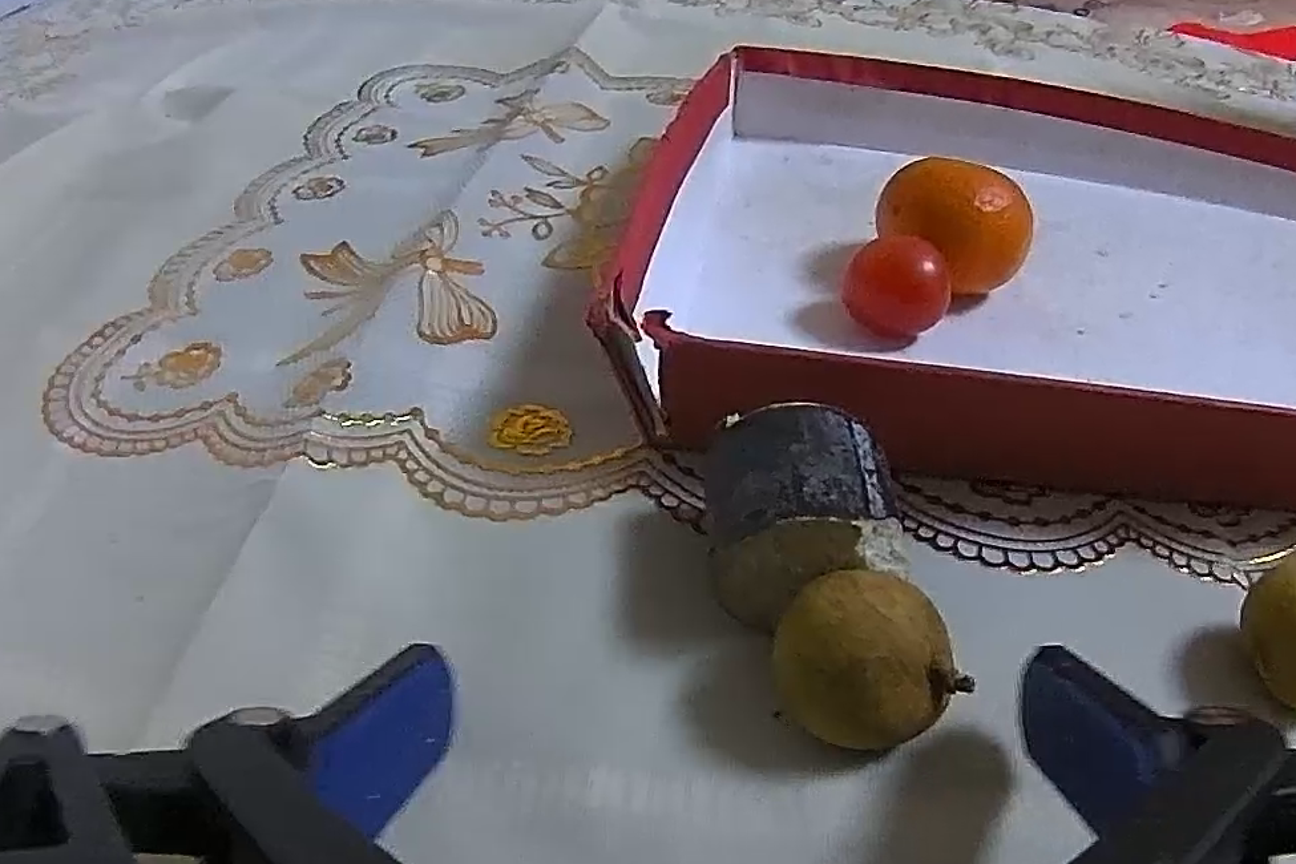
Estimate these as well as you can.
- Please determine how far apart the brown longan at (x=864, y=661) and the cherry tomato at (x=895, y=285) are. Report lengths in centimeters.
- 12.2 centimeters
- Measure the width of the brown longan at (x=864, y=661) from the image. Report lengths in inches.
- 1.1 inches
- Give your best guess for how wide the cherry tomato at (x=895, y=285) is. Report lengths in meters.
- 0.028 meters
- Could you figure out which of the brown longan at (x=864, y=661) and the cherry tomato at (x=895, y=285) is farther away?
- the cherry tomato
